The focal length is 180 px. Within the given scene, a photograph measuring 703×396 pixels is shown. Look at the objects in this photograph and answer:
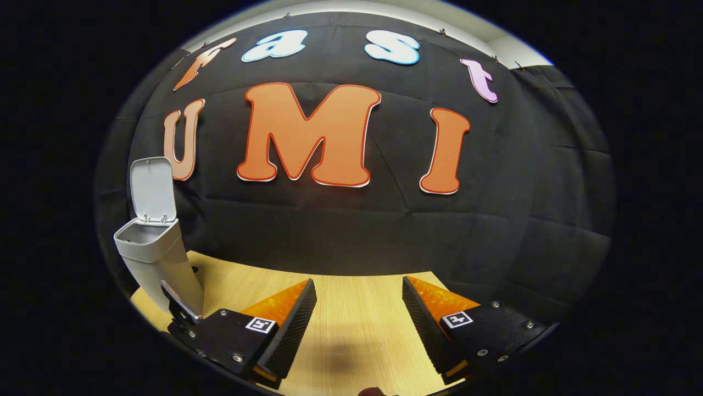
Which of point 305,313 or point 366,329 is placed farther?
point 366,329

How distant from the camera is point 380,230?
0.549 meters

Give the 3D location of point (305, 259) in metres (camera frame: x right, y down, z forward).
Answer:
(-0.159, 0.225, 0.573)

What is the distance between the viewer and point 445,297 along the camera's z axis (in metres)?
0.095

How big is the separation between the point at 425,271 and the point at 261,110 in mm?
889

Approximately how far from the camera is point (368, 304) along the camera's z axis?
0.492 metres

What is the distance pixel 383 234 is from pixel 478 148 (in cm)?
49.3

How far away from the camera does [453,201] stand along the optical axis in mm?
540

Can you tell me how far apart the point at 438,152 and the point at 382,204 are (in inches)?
10.00

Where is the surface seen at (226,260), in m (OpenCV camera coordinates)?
(-0.551, 0.289, 0.595)

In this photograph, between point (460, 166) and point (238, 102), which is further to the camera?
point (460, 166)

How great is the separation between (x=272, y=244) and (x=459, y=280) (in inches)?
33.45

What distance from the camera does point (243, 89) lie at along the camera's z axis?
0.345m

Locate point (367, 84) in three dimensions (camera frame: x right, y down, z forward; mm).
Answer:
(46, -376, 386)

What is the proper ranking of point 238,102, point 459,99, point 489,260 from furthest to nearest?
point 489,260 → point 459,99 → point 238,102

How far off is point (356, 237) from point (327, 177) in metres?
0.237

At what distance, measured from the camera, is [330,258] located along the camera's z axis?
22.74 inches

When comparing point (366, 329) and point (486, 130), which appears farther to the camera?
point (486, 130)

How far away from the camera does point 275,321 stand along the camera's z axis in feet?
0.250

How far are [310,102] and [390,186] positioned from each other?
35.0 centimetres

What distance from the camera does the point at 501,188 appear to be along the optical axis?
549 millimetres

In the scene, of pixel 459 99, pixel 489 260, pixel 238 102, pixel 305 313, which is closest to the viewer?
pixel 305 313

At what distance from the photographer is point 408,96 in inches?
16.03
